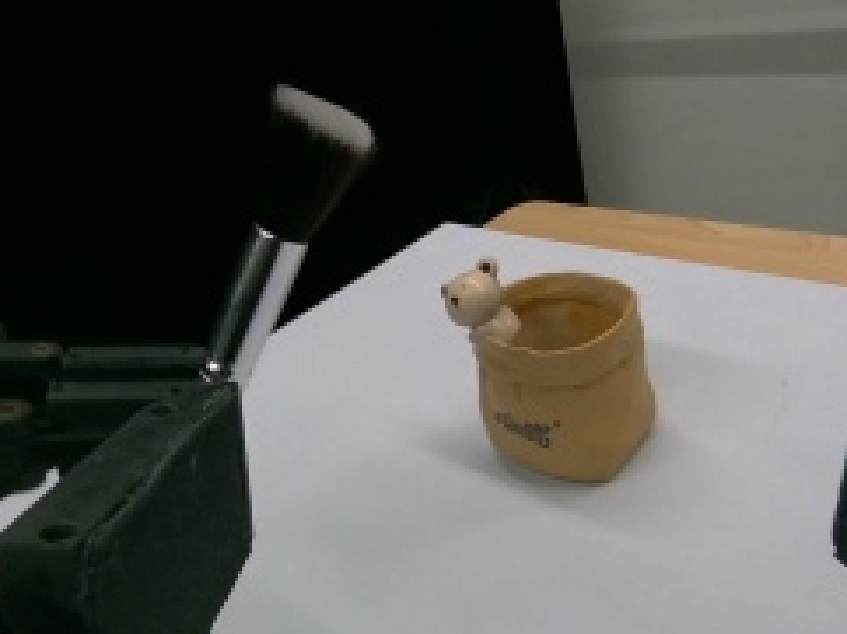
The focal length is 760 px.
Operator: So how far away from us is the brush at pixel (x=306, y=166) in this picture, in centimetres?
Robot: 17.1 cm
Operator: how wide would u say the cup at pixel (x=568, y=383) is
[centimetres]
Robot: 7.7 cm
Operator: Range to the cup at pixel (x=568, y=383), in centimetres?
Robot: 32.5 cm
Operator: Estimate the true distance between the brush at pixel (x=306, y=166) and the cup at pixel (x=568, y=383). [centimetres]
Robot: 18.0 cm
